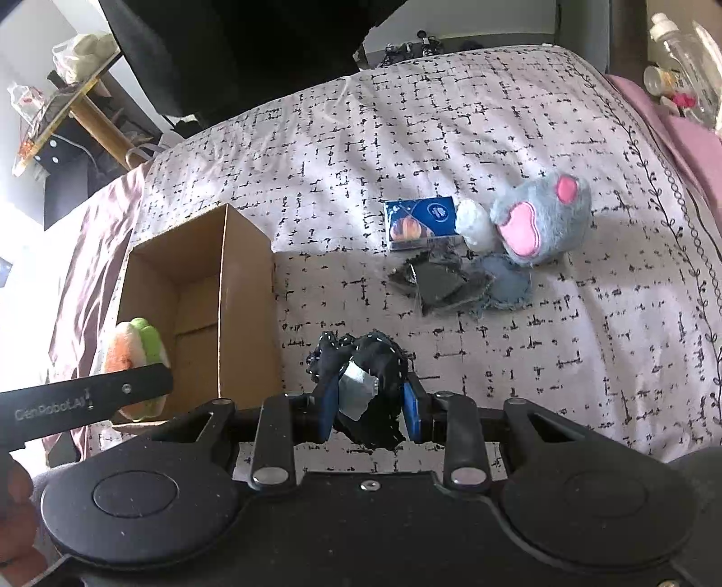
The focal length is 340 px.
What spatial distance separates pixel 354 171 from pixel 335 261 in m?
0.126

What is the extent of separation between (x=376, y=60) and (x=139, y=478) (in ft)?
5.031

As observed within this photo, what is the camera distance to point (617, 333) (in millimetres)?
244

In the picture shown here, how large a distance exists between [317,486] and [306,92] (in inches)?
23.57

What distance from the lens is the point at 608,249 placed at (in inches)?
10.87

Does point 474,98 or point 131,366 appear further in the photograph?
point 474,98

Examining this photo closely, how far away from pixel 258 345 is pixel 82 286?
548 millimetres

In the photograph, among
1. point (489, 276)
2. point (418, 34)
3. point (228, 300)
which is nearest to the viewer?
point (228, 300)

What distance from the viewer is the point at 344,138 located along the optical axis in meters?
0.430

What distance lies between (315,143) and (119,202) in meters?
0.489

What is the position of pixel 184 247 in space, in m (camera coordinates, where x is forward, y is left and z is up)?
(0.325, 0.201, 0.055)

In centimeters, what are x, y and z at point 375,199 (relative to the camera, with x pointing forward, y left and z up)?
(36.5, -0.6, 11.0)

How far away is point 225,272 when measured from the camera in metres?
0.257

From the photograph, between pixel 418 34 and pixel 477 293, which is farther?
pixel 418 34

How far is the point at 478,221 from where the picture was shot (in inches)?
11.40

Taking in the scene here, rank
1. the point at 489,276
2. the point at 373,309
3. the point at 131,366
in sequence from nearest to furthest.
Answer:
the point at 131,366
the point at 489,276
the point at 373,309

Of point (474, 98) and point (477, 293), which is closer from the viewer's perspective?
point (477, 293)

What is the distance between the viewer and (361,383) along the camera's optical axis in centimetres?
13.2

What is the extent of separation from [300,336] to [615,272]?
1.037 feet

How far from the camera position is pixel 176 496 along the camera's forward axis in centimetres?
4.5

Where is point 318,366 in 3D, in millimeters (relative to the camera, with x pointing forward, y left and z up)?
(157, 24, -33)

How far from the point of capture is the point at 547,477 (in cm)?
5.1

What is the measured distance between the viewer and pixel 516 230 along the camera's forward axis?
0.260 metres
